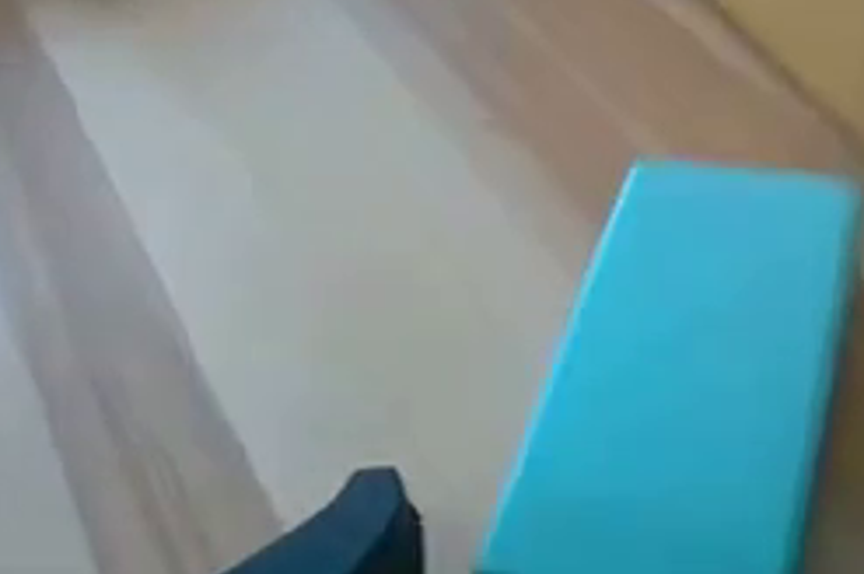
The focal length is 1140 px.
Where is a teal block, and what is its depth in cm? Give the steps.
Position in the image: (683, 442)
Opposite edges: (538, 399), (821, 446)
Span in pixels = √((821 − 538)² + (446 − 399)²) = 287 px
Real span ≈ 2.8 cm
Distance from the camera = focal length × real span ÷ span in pixels = 1140 × 2.8 ÷ 287 = 11.1 cm
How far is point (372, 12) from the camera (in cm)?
19.0
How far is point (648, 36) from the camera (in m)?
0.180
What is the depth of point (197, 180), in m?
0.165
